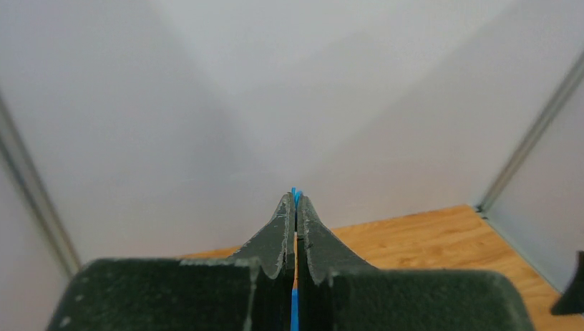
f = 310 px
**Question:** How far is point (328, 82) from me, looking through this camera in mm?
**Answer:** 582 millimetres

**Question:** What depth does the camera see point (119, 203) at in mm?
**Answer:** 606 millimetres

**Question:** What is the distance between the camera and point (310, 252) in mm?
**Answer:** 82 millimetres

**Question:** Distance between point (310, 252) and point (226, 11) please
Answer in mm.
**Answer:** 462 millimetres

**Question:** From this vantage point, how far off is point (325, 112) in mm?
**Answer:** 624 millimetres

